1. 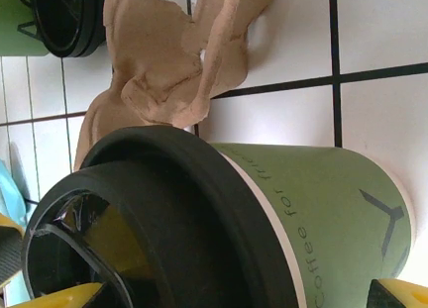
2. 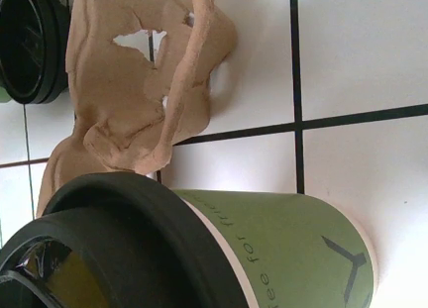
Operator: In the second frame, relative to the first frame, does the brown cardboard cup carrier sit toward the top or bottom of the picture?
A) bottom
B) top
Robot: A
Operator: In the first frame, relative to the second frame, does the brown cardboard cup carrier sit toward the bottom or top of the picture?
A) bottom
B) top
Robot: B
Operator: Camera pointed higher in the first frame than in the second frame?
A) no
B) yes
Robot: A
